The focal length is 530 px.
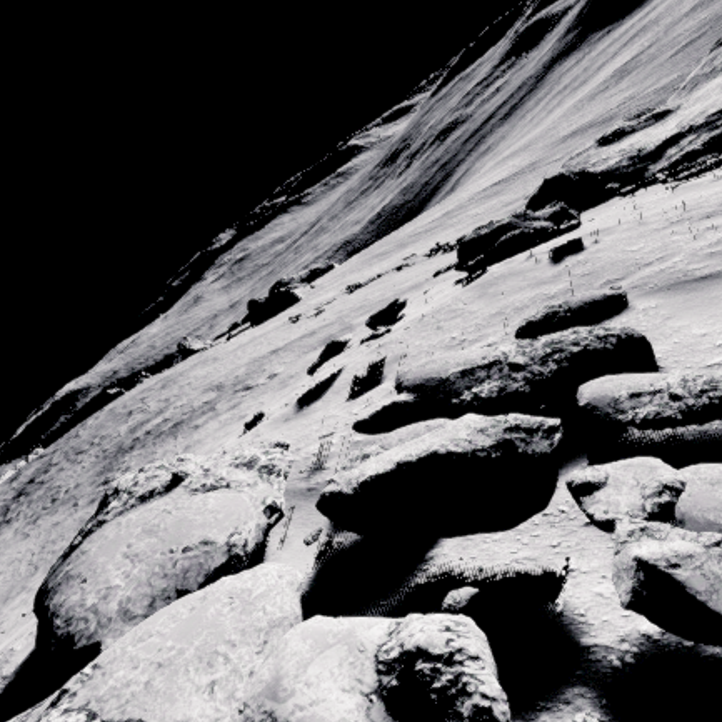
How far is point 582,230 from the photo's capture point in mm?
9709

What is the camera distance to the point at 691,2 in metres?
72.4

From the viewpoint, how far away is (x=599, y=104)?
59.6 m

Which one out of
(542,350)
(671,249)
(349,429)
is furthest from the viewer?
(671,249)

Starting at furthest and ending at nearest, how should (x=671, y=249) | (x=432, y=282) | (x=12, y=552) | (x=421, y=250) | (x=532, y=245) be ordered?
(x=421, y=250) → (x=12, y=552) → (x=432, y=282) → (x=532, y=245) → (x=671, y=249)

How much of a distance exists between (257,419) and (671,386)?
7766 mm

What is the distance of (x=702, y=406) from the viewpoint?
9.73ft

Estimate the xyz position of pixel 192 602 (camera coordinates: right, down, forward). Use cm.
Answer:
(-79, 111, 249)

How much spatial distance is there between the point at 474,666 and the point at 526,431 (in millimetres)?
1467

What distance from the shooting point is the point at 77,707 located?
6.56 feet

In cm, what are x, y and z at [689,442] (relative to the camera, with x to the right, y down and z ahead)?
(189, 46, 327)

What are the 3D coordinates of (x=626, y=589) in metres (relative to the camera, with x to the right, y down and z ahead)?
(0.87, 0.75, 1.88)

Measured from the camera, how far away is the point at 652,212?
874cm

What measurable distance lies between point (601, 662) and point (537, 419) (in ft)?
3.94

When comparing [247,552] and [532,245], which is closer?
[247,552]

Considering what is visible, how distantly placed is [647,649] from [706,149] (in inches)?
937

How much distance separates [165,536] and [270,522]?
661mm

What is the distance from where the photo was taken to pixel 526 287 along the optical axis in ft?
26.2

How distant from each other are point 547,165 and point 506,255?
4050 centimetres

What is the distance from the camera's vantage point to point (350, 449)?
5074mm

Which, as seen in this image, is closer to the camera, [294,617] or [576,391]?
[294,617]

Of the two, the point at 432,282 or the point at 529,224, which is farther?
the point at 432,282

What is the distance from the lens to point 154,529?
3338 millimetres
